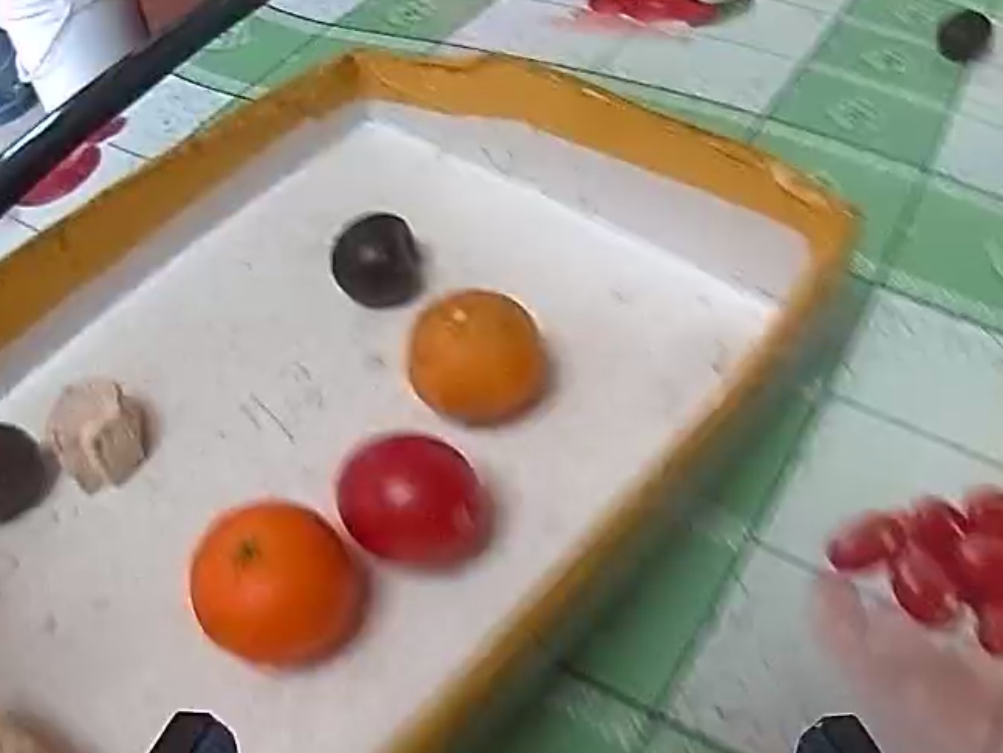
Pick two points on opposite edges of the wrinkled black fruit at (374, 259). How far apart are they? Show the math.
True size ≈ 2.6 cm
Edge pixels: (370, 214), (380, 308)
Size in pixels = √((380 - 370)² + (308 - 214)²) = 95 px
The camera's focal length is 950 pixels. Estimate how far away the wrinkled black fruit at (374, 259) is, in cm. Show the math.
Depth = focal length · true size / size in pixels = 950 · 2.6 / 95 = 26.0 cm
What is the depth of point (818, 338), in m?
0.24
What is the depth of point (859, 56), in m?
0.32
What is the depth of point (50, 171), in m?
0.33
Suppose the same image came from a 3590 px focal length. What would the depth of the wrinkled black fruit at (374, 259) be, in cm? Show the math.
Depth = focal length · true size / size in pixels = 3590 · 2.6 / 95 = 98.3 cm
